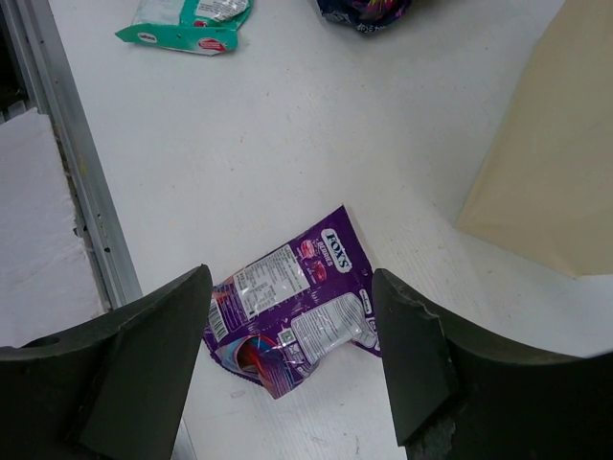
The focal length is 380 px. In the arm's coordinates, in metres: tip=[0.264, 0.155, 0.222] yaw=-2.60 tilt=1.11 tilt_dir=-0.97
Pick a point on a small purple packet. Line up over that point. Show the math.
Small purple packet: pixel (298, 307)
Spot straight below the gripper: (325, 300)
Gap right in the image ≈ -0.022 m
Gap up in the image ≈ -0.005 m
Image right, in the arm's axes = (cos(yaw), sin(yaw)) = (cos(-2.60), sin(-2.60)) = (-0.857, -0.516)
Image up, in the arm's axes = (-sin(yaw), cos(yaw)) = (0.516, -0.857)
Move = gap right · image right + gap up · image up = -0.022 · (-0.857, -0.516) + (-0.005) · (0.516, -0.857) = (0.016, 0.016) m
Target = tip + move = (0.264, 0.155) + (0.016, 0.016) = (0.280, 0.171) m
Distance to move = √(0.016² + 0.016²) = 0.023 m
Lined up already (within 0.02 m)? 0.023 ≥ 0.02, so no
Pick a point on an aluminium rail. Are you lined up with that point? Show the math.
Aluminium rail: pixel (84, 153)
Spot straight below the gripper: (325, 300)
Gap right in the image ≈ -0.279 m
Gap up in the image ≈ 0.167 m
Image right, in the arm's axes = (cos(yaw), sin(yaw)) = (cos(-2.60), sin(-2.60)) = (-0.857, -0.516)
Image up, in the arm's axes = (-sin(yaw), cos(yaw)) = (0.516, -0.857)
Move = gap right · image right + gap up · image up = -0.279 · (-0.857, -0.516) + 0.167 · (0.516, -0.857) = (0.325, 0.001) m
Target = tip + move = (0.264, 0.155) + (0.325, 0.001) = (0.589, 0.156) m
Distance to move = √(0.325² + 0.001²) = 0.325 m
Lined up (within 0.02 m)? 0.325 ≥ 0.02, so no
